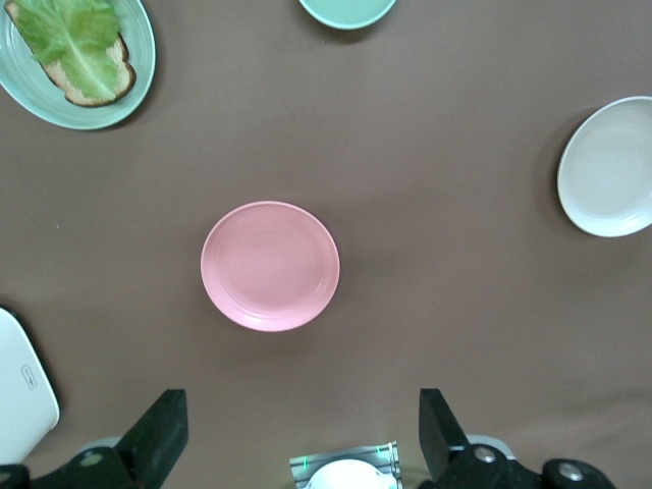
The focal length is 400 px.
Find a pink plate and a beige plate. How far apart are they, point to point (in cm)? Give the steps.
Pink plate: pixel (270, 266), depth ≈ 59.1 cm
Beige plate: pixel (609, 166), depth ≈ 57.3 cm
Difference in the image plane ≈ 52.0 cm
Depth difference = 59.1 - 57.3 = 1.8 cm
Distance = √(difference in the image plane² + depth difference²) = √(52.0² + 1.8²) = 52.0 cm
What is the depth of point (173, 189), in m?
0.550
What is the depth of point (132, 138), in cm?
52.6
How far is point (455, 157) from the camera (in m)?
0.562
